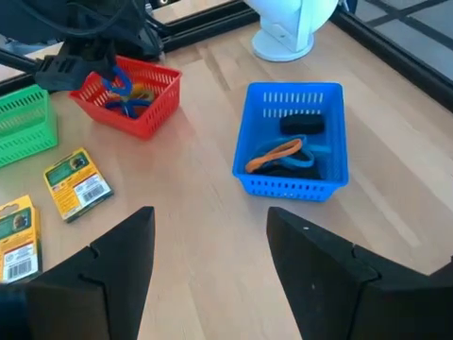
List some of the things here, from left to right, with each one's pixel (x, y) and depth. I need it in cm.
1. yellow crayon box: [75, 184], 42.4 cm
2. blue-handled scissors: [127, 105], 48.6 cm
3. red plastic basket: [164, 82], 48.4 cm
4. blue plastic basket: [265, 103], 41.8 cm
5. orange-handled scissors: [292, 146], 36.4 cm
6. black eraser: [294, 124], 40.0 cm

